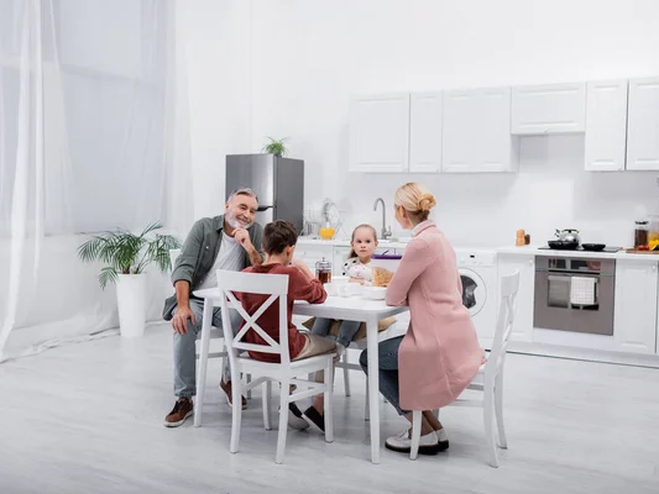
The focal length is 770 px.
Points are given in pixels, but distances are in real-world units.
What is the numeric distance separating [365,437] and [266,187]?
3.27 m

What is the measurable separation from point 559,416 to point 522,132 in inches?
98.6

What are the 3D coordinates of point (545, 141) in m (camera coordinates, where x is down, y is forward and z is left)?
(-0.83, 6.03, -1.69)

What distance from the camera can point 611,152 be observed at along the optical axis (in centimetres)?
549

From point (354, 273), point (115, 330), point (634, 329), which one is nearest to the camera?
point (354, 273)

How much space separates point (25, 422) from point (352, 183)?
3.87 m

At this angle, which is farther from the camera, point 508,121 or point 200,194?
point 200,194

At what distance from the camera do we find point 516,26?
6.18 m

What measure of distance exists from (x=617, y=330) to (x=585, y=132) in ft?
4.70

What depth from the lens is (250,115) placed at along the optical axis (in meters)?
7.41

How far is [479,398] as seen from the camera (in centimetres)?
451

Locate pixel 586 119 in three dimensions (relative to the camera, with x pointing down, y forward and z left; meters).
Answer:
(-0.92, 5.55, -1.85)

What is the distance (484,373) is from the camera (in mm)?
3274

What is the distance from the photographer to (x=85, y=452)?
3.40m

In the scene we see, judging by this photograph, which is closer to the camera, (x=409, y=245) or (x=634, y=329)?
(x=409, y=245)

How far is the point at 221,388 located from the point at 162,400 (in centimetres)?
33

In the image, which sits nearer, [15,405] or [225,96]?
[15,405]

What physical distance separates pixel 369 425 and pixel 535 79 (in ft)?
11.4

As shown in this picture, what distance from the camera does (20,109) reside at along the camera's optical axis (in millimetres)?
5286

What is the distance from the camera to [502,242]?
20.7ft

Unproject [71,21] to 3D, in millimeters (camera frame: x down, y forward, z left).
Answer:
(-1679, 5739, 1923)

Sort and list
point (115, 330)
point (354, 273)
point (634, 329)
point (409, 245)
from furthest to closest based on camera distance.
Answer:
point (115, 330) > point (634, 329) > point (354, 273) > point (409, 245)

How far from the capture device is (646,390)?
4.59m
